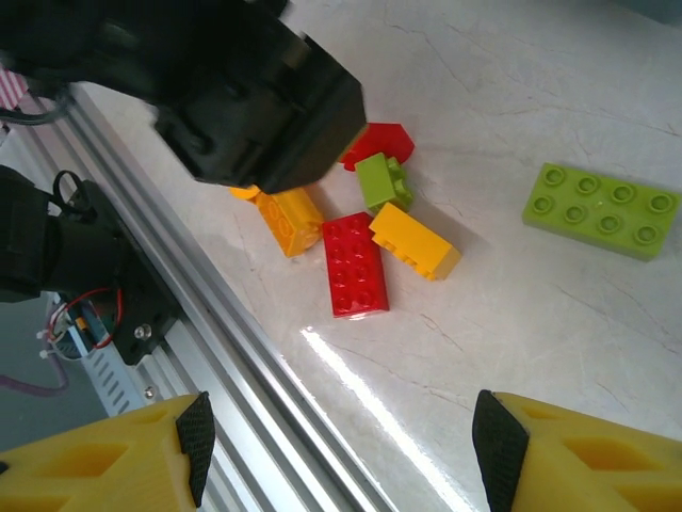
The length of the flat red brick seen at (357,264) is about 6.4 centimeters.
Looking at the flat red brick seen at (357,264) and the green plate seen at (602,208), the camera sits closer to the green plate.
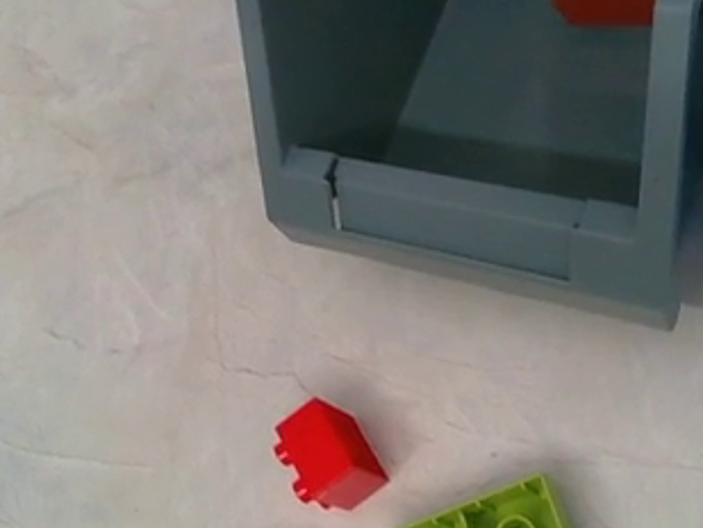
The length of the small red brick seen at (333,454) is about 4.2 centimeters.
